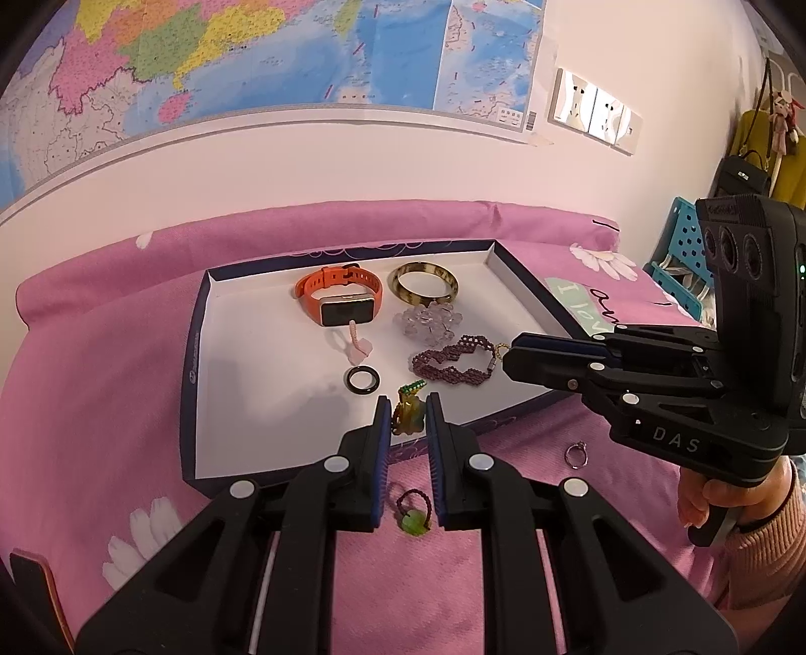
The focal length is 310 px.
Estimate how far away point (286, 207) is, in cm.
30.3
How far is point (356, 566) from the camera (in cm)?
12.1
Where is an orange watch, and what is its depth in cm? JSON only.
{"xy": [331, 310], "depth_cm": 22.8}
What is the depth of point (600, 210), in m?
0.486
